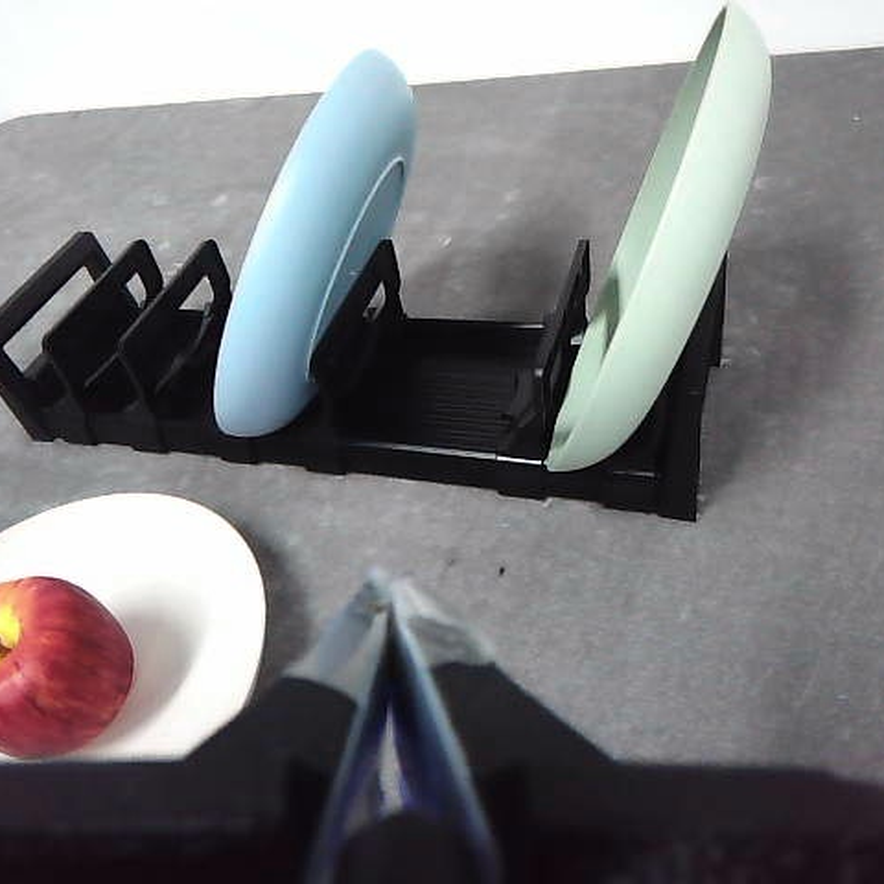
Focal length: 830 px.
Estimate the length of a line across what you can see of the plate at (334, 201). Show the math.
Actual span: about 17.9 cm
Edges: (230, 433), (395, 69)
Apparent span = sqrt((395 - 230)^2 + (433 - 69)^2) = 400 px
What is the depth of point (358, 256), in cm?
40.7
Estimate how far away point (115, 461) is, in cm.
49.8
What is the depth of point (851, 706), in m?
0.30
